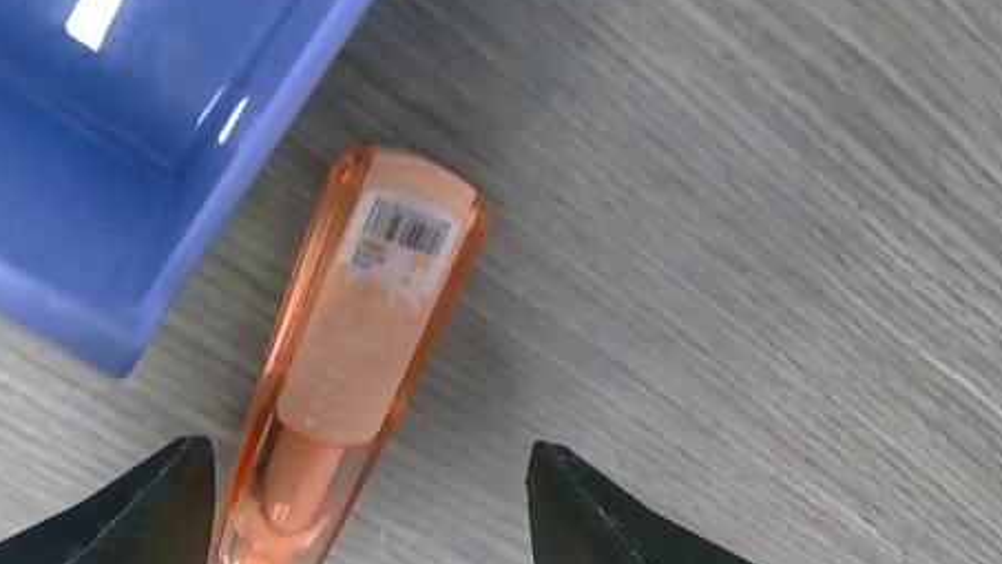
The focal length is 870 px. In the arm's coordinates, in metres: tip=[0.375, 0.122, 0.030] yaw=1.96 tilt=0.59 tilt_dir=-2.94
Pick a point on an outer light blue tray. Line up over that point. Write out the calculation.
Outer light blue tray: at (23, 51)
Going straight down, the gripper lands at: (366, 458)
Error right in the picture ≈ -0.053 m
Error up in the picture ≈ 0.067 m
Picture right, in the arm's axes = (cos(yaw), sin(yaw)) = (cos(1.96), sin(1.96)) = (-0.379, 0.925)
Picture up, in the arm's axes = (-sin(yaw), cos(yaw)) = (-0.925, -0.379)
Move = error right · picture right + error up · picture up = -0.053 · (-0.379, 0.925) + 0.067 · (-0.925, -0.379) = (-0.042, -0.074) m
New position = tip + move = (0.375, 0.122) + (-0.042, -0.074) = (0.333, 0.048) m
Length of the move = √((-0.042)² + (-0.074)²) = 0.085 m
Lined up before the move (within 0.02 m)? 0.085 ≥ 0.02, so no
